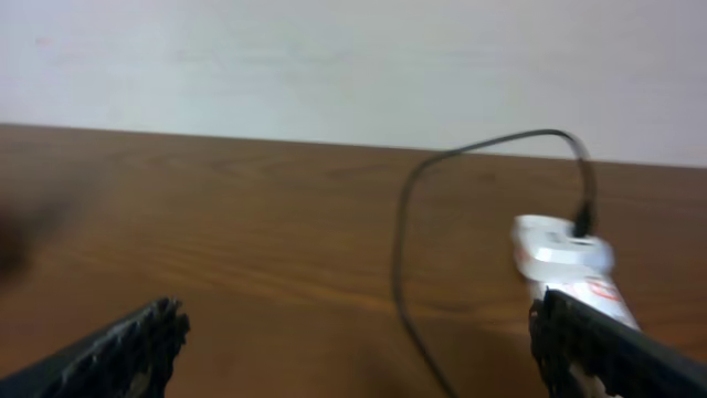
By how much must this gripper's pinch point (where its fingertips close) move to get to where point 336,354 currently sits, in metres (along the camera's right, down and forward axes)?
(-0.011, 0.093, 0.196)

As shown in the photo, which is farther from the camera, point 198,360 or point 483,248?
point 483,248

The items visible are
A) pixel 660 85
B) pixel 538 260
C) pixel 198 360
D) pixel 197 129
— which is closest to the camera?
pixel 198 360

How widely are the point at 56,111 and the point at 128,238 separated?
471mm

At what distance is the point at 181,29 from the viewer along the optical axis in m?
0.577

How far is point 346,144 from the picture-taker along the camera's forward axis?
627 mm

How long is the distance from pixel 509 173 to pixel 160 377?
52.9 centimetres

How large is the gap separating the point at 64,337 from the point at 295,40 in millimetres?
469

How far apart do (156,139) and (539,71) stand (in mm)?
659

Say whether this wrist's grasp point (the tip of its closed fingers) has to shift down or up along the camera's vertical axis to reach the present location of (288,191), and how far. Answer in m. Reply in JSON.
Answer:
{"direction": "up", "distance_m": 0.042}

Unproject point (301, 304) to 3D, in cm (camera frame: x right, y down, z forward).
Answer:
(-4.6, 10.0, 33.5)

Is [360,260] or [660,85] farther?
[660,85]

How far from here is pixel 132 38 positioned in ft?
1.962

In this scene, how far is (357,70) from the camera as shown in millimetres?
560

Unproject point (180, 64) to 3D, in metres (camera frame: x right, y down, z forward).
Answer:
(-0.288, -0.225, 0.607)

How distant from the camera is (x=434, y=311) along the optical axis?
32.4cm

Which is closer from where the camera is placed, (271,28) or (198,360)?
(198,360)

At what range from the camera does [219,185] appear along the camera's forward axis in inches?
20.58

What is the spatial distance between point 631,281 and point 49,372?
0.438 m

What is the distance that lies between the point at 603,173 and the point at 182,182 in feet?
2.030

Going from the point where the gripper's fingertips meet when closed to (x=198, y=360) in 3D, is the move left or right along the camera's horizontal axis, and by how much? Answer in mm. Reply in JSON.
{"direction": "left", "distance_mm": 123}

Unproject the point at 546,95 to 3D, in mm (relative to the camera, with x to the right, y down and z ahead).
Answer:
(295, -153, 536)

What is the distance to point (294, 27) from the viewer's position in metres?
0.543

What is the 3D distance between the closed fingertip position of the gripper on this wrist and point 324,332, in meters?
0.230

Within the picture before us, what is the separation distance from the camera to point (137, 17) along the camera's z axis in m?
0.580

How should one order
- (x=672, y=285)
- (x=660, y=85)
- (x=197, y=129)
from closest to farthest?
(x=672, y=285), (x=660, y=85), (x=197, y=129)

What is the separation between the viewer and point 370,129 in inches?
23.93
